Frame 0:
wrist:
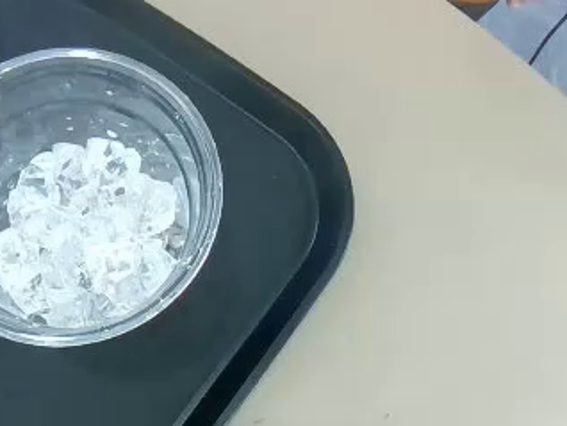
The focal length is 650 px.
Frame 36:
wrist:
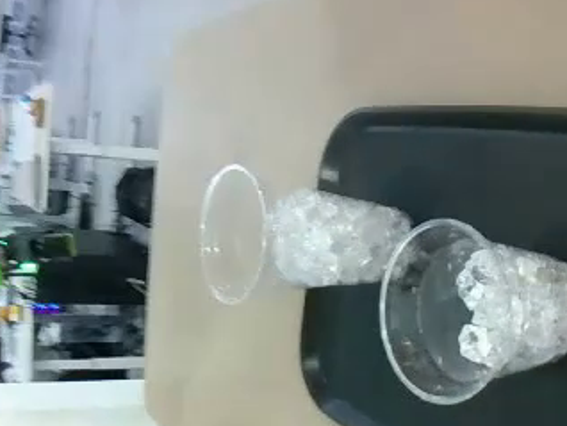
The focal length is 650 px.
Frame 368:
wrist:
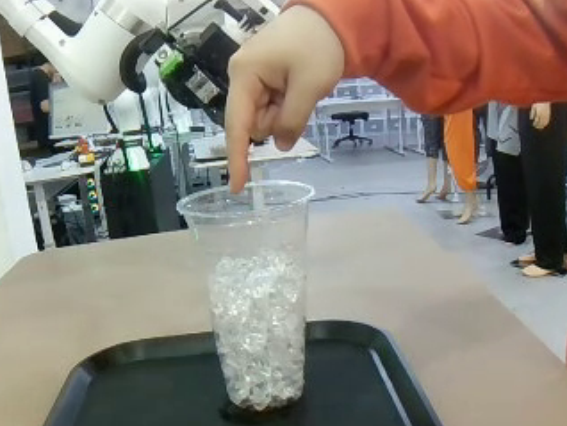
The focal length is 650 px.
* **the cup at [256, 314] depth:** 408 mm
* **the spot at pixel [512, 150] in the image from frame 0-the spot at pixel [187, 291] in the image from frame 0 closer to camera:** The spot at pixel [187, 291] in the image from frame 0
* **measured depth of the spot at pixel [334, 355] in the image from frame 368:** 480 mm
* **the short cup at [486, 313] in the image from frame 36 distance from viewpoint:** 326 mm
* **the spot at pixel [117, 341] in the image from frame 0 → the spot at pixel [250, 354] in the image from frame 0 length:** 58 mm
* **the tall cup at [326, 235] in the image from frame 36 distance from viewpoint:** 422 mm
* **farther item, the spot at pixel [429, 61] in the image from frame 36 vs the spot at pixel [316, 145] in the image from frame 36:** The spot at pixel [316, 145] in the image from frame 36
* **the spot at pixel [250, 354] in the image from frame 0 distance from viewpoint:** 271 mm
